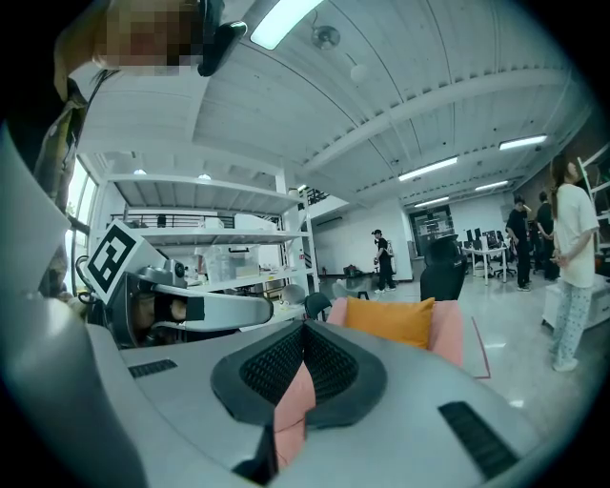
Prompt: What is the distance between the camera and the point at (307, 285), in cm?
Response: 209 centimetres or so.

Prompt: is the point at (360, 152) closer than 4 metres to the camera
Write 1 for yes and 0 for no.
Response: 1

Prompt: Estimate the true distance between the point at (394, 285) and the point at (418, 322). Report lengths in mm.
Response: It's about 4047 millimetres.

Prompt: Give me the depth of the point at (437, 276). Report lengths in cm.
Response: It's about 62 centimetres away.

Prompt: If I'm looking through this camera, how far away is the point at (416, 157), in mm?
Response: Around 2267 millimetres.

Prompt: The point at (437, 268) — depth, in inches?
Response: 24 inches.

